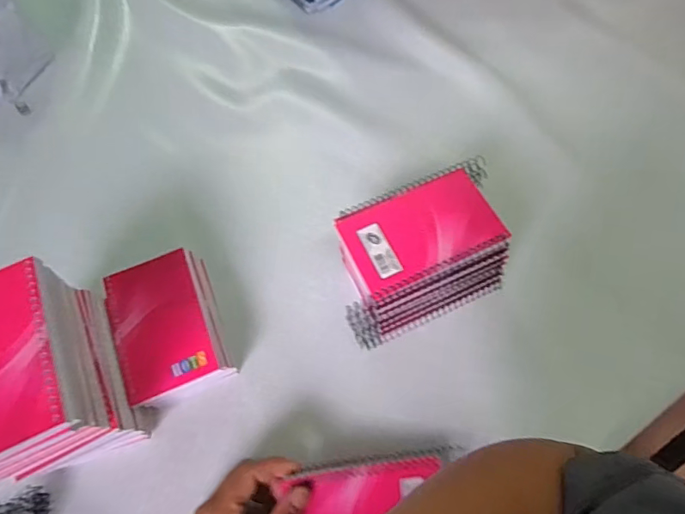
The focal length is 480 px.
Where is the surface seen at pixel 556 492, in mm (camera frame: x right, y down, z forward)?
(106, 117, 238)

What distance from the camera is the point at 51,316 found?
0.347 m

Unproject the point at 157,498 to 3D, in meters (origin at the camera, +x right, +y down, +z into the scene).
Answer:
(-0.162, 0.211, 0.428)

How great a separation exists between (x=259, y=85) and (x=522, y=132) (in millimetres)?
321

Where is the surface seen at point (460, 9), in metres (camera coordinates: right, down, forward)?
(0.153, -0.320, 0.625)

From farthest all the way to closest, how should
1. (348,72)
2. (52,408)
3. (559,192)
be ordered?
(348,72)
(559,192)
(52,408)

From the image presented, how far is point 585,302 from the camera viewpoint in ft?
1.511

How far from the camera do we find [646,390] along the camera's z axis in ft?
1.390

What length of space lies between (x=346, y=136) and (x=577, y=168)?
25.9 centimetres

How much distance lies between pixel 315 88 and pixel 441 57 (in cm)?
16.0

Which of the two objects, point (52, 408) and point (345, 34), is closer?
point (52, 408)

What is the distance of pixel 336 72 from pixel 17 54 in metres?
0.393

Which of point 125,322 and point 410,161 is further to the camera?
point 410,161

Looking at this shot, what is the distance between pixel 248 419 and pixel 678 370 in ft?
1.260

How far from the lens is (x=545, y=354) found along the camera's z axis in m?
0.451

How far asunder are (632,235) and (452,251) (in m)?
0.202

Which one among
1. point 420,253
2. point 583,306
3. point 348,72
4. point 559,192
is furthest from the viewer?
point 348,72

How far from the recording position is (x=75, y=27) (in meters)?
0.680

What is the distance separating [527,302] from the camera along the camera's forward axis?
468 millimetres

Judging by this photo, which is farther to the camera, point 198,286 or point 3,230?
point 3,230

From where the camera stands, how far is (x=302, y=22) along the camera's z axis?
2.153ft

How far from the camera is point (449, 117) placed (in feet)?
1.837

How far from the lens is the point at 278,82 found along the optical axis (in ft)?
2.002
